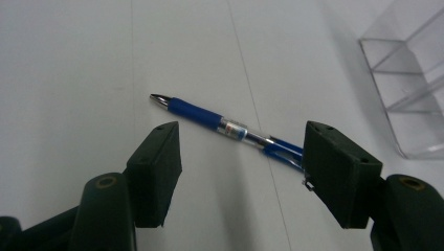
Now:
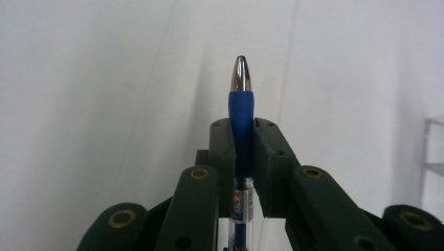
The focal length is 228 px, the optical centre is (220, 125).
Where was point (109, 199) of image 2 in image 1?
hidden
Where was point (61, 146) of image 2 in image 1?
[79, 151]
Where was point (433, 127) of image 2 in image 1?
[364, 43]
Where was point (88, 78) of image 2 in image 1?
[83, 94]
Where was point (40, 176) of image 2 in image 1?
[69, 180]
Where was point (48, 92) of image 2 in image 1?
[53, 114]
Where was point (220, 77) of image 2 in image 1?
[189, 60]
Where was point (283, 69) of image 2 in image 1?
[235, 39]
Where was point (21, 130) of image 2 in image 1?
[40, 150]
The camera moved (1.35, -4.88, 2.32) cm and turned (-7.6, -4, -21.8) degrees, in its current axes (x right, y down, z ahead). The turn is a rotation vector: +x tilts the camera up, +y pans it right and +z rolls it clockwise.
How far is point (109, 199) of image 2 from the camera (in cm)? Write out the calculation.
Match in image 1: hidden, so can't triangulate
Estimated depth ≈ 13.0 cm
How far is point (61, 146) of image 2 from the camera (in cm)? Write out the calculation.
Match in image 1: (79, 151)
Lens distortion: small
Without the rotation = (79, 151) rotated by (7.6, 4, 21.8) degrees = (105, 71)
Disparity in y = 71 − 146 = -75 px
Pixels from centre = 71 − 125 = -54 px
Depth = (focal length × move down − pixels from centre × move ahead) ÷ disparity = (228 × (-4.88) − (-54) × 2.32) ÷ (-75) = (-1112.64 − (-125.28)) ÷ (-75) = -987.36 ÷ (-75) = 13.2 cm
